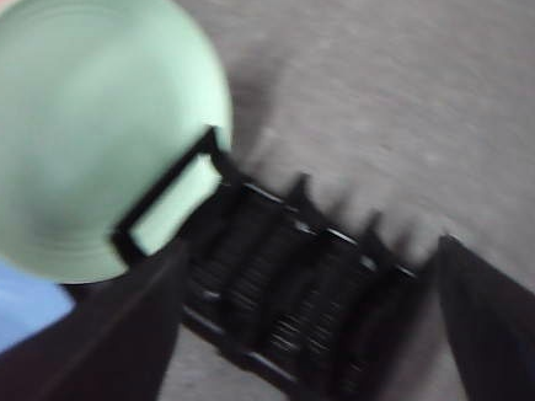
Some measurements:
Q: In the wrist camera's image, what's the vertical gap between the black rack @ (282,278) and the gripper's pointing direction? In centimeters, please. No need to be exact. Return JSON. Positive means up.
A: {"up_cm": -16}
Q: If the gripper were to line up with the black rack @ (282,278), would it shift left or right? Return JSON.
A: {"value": "left"}
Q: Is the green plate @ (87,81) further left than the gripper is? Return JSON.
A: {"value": true}
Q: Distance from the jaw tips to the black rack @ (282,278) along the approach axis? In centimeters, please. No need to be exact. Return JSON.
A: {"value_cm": 21}
